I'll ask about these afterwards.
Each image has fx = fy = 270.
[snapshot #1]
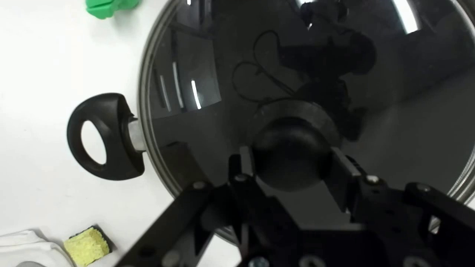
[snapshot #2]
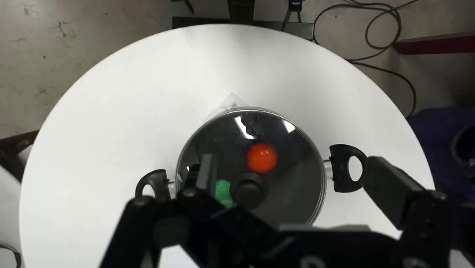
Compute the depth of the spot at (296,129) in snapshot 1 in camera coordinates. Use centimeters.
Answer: 15.1
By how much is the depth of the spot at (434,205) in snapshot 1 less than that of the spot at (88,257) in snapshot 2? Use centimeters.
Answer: 50.6
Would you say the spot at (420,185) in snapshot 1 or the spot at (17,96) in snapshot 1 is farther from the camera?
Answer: spot at (17,96) in snapshot 1
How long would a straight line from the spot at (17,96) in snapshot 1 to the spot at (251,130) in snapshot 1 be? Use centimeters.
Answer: 37.2
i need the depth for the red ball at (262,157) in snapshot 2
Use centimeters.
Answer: 50.1
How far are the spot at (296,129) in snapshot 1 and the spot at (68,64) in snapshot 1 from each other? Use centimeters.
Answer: 32.2
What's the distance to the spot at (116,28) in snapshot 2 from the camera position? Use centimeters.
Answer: 126.1
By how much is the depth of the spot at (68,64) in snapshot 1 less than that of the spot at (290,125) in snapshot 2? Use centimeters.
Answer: 10.4
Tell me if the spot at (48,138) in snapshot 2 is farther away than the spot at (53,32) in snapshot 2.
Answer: No.
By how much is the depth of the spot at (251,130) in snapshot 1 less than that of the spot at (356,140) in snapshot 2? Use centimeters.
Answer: 37.8
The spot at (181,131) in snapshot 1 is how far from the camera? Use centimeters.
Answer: 21.7
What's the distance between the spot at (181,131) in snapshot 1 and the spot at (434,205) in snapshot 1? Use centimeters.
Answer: 16.7
